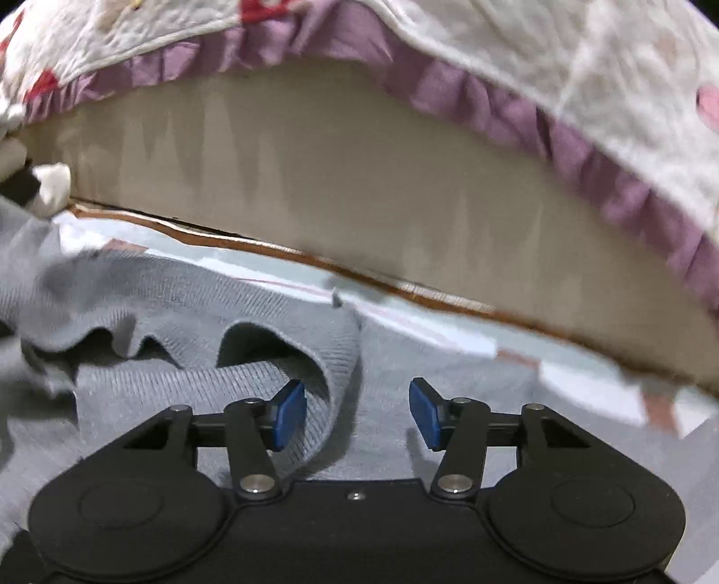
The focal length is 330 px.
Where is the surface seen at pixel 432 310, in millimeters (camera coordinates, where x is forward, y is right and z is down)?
(298, 67, -2)

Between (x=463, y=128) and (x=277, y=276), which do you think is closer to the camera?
(x=463, y=128)

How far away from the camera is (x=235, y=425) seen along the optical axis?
0.079m

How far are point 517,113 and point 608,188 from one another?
0.318 ft

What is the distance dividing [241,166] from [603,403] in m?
0.427

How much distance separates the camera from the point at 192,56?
22.9cm

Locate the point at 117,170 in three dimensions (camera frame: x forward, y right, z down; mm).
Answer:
(348, -336, -198)

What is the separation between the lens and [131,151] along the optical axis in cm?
32.5

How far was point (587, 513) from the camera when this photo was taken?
0.042 metres

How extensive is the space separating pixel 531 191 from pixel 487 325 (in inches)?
5.11

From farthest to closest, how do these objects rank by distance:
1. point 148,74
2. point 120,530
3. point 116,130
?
point 116,130, point 148,74, point 120,530

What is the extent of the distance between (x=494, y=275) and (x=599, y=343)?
0.162 meters

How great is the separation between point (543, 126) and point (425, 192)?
122 millimetres

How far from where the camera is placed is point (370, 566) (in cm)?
4.0

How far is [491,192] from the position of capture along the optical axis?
0.859 feet

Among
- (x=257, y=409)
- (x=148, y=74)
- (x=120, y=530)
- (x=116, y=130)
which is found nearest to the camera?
(x=120, y=530)

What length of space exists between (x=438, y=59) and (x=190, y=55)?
23.8 cm

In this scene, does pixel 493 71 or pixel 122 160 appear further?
pixel 122 160

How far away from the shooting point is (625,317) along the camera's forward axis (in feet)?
0.940

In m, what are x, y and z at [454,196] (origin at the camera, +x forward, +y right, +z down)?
(0.275, 0.084, -0.102)

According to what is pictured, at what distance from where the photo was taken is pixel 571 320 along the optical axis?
12.29 inches

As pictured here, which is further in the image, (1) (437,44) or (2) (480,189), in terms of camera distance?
(2) (480,189)

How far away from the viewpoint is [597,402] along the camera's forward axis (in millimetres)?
243
